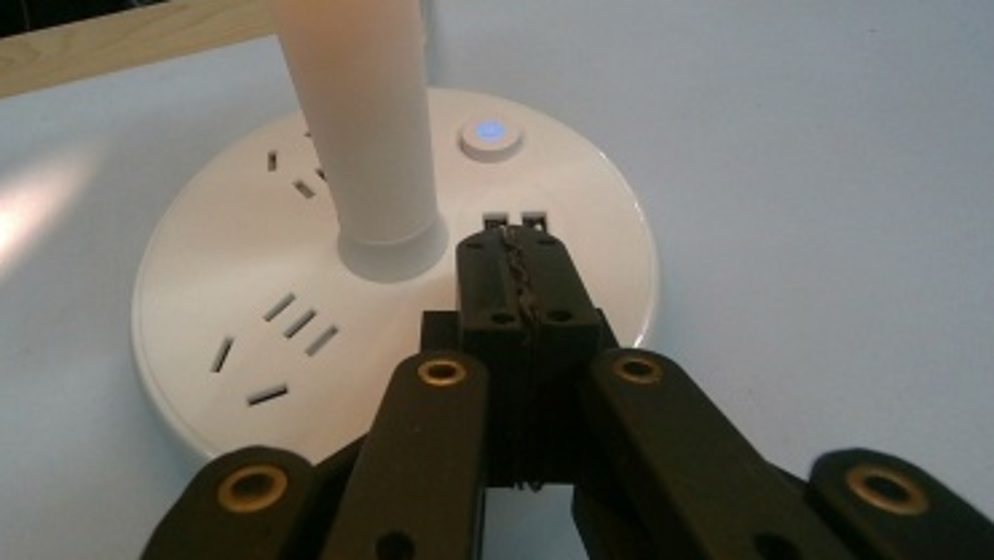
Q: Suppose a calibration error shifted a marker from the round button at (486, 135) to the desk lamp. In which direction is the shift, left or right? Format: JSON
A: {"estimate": "left"}
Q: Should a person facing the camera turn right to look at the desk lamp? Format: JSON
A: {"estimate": "yes"}
